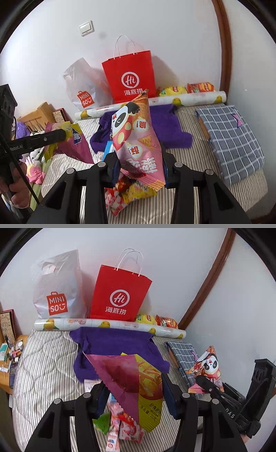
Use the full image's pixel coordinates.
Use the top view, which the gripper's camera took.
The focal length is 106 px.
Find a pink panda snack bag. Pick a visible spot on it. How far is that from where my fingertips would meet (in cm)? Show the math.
Where the fingertips would meet: at (141, 146), depth ≈ 12.9 cm
Pink panda snack bag: at (138, 138), depth ≈ 9.0 cm
Ahead = object depth − fingertip depth = 9.0 − 12.9 = -3.9 cm
Right of the fingertips ≈ -0.3 cm
Down from the fingertips ≈ -1.9 cm
Straight-line distance = √(ahead² + right² + down²) = √((-3.9)² + (-0.3)² + (-1.9)²) = 4.3 cm
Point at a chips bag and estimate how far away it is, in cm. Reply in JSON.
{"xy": [76, 143], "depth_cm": 15.1}
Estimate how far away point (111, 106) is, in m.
0.52
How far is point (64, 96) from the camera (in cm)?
69.7
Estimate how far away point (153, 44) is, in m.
0.46
